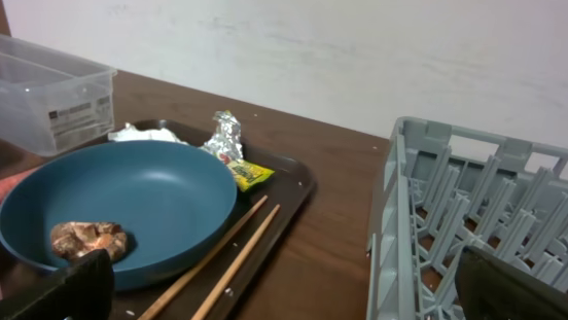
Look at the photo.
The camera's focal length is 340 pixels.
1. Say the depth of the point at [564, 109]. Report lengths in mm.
It's about 488 mm away.
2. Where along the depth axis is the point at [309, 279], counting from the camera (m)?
It's about 0.316 m away.
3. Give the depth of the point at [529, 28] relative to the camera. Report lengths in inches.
Close to 18.3 in.
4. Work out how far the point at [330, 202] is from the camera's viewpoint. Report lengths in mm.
Its depth is about 426 mm.
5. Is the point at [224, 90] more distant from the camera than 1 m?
No
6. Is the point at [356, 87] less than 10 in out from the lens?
No
